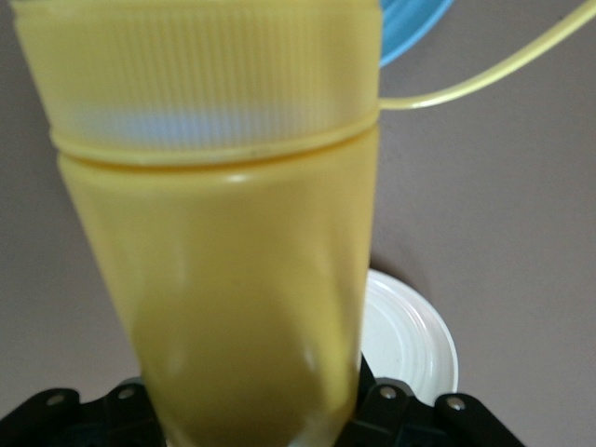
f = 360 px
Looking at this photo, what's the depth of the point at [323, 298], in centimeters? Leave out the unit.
8.2

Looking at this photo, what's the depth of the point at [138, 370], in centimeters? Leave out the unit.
25.0

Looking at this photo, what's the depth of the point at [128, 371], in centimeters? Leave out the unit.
24.9

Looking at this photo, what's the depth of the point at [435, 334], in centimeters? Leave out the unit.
25.1

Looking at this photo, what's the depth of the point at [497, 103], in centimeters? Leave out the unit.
21.9

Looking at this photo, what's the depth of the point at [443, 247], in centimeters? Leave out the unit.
24.4

